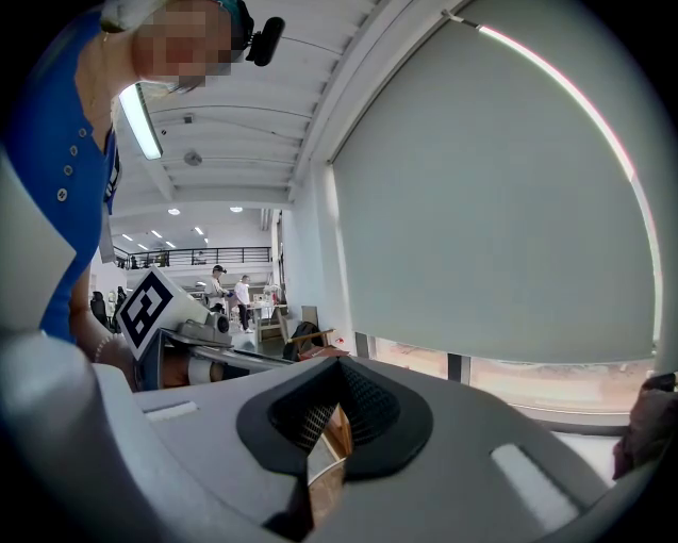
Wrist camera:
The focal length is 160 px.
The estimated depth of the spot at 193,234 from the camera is 3.832 m.
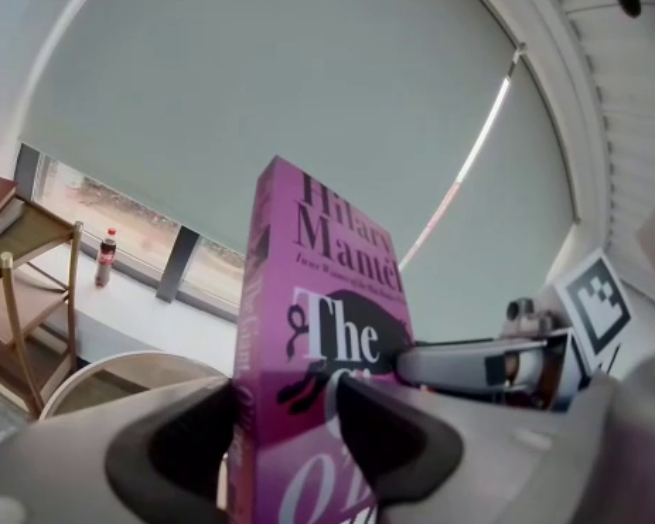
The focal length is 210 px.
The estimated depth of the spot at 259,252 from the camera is 0.102 m.
